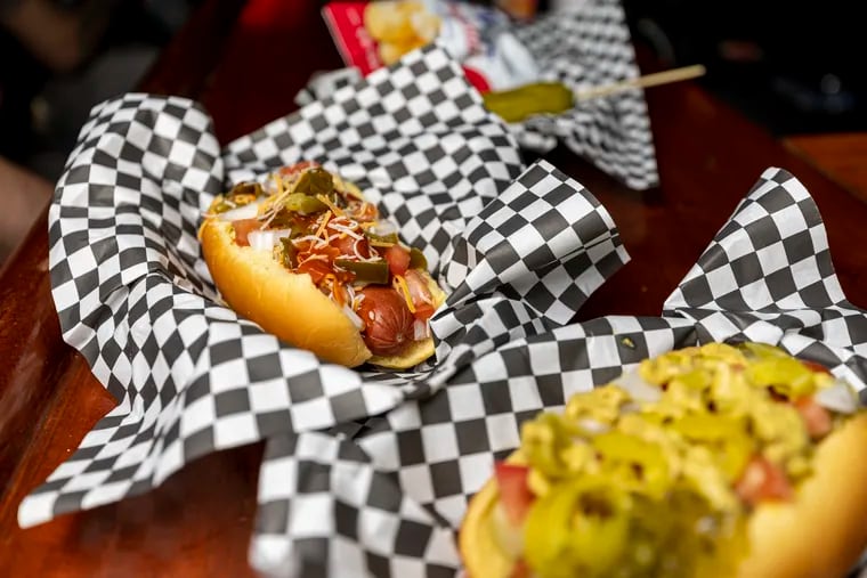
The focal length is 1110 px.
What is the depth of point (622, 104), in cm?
74.5
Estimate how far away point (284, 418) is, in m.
0.45
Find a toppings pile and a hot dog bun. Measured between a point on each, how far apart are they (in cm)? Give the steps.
Toppings pile: pixel (335, 251), depth ≈ 55.0 cm
Hot dog bun: pixel (297, 289), depth ≈ 53.5 cm
Gap across the image ≈ 2.6 cm
Depth gap = 55.0 − 53.5 = 1.5 cm
Distance = √(gap across the image² + depth gap²) = √(2.6² + 1.5²) = 3.0 cm
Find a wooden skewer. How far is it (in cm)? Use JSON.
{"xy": [643, 81], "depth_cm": 70.9}
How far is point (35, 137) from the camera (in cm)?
83.8
